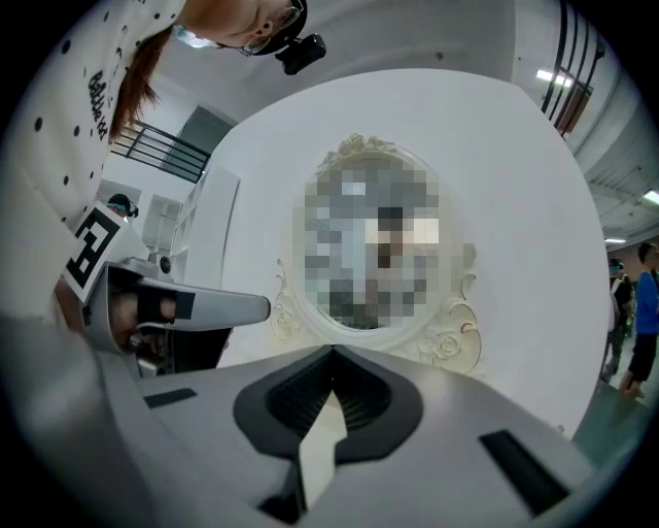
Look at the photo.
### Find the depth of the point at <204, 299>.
That's 8.8 cm.

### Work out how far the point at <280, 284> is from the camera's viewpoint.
Close to 56.2 cm.

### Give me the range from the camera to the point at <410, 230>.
It's 38.9 cm away.

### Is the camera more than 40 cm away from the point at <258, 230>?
Yep

